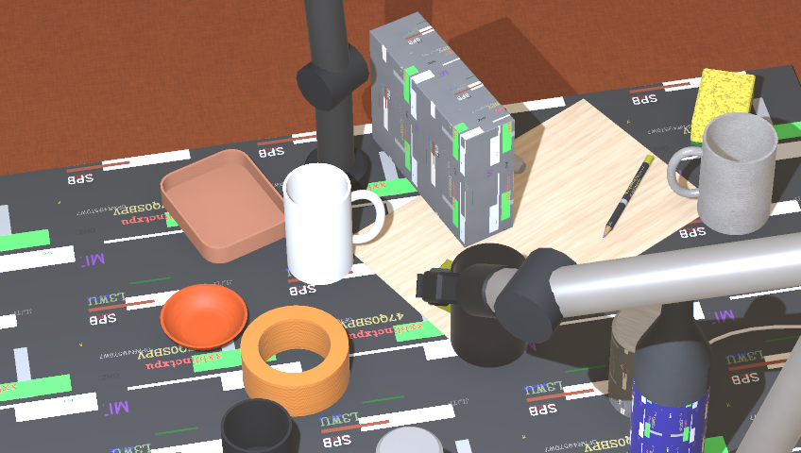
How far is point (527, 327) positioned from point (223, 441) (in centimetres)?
45.6

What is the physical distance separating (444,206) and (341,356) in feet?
0.855

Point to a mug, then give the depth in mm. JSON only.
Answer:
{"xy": [323, 223], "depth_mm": 3103}

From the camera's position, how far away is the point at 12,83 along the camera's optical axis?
14.047ft

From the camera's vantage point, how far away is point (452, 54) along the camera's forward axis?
3.183 m

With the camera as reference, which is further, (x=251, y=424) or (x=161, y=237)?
(x=161, y=237)

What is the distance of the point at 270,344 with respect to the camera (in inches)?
121.52

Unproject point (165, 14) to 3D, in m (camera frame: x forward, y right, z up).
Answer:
(4.383, -0.352, 0.318)

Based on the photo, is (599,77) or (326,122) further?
(599,77)

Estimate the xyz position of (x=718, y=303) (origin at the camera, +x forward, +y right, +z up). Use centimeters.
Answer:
(314.6, 34.2, -8.3)

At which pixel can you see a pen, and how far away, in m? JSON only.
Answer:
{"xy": [628, 194], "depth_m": 3.249}

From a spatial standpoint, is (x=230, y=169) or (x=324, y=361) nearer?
(x=324, y=361)

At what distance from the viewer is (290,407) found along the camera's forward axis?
3032mm

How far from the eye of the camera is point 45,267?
3.196 m

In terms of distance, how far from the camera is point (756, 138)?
126.25 inches

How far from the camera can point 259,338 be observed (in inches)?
120.27

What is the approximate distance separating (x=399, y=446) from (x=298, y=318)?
0.891 feet

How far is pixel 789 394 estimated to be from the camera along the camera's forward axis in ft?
8.649

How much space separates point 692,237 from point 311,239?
1.402 ft
